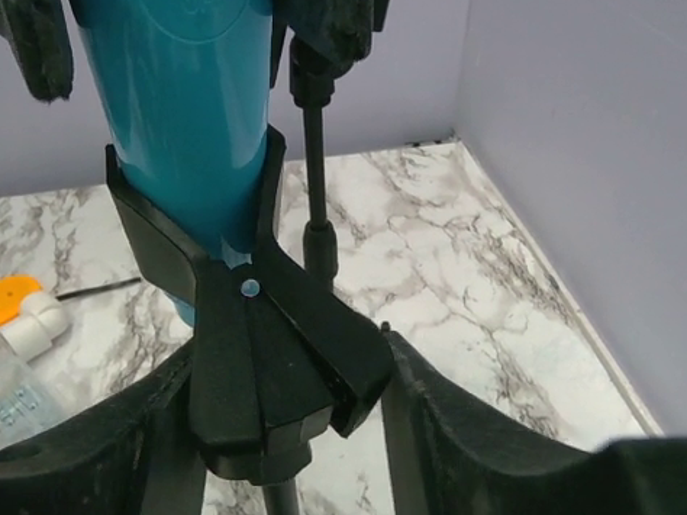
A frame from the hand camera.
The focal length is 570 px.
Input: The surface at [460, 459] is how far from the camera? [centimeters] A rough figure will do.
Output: approx. 7 cm
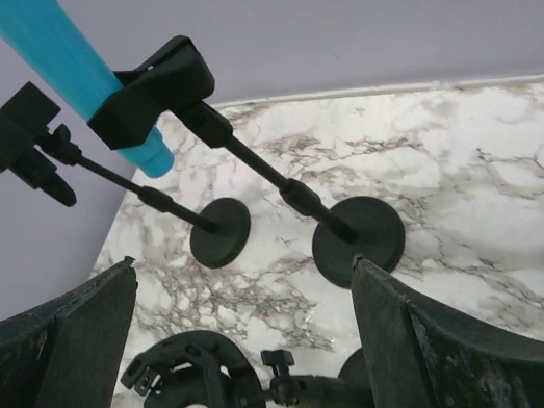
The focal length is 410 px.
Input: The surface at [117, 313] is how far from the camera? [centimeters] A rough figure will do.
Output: approx. 13 cm
